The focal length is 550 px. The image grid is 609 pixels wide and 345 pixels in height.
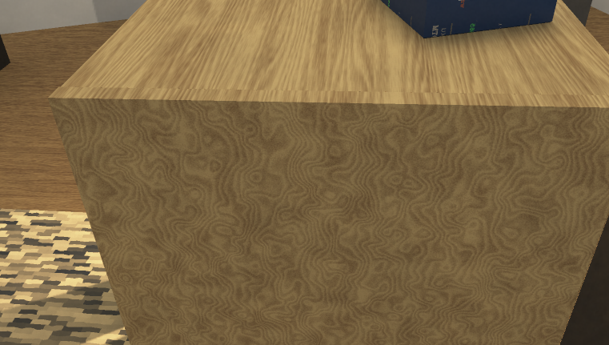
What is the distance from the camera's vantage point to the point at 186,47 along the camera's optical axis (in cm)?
29.4

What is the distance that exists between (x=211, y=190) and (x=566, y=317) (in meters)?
0.202

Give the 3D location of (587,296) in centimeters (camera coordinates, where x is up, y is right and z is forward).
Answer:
(-20.8, 47.4, 92.8)

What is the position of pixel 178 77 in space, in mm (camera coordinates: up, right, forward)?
(46, -61, 264)

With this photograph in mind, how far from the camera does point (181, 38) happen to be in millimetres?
304

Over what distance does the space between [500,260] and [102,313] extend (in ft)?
2.103

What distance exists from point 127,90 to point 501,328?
0.773 feet

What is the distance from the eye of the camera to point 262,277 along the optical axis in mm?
304

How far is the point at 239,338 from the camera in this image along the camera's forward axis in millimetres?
337

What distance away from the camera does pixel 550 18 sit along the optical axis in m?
0.305

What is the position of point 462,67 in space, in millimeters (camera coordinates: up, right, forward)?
(50, 75, 263)

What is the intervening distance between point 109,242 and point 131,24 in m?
0.128

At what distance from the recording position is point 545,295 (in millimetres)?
292

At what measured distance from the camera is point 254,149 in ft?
0.838

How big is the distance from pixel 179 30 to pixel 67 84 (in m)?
0.078

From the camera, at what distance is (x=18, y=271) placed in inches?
33.22

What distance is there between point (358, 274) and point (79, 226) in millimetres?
752

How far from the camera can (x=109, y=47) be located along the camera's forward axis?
297 mm
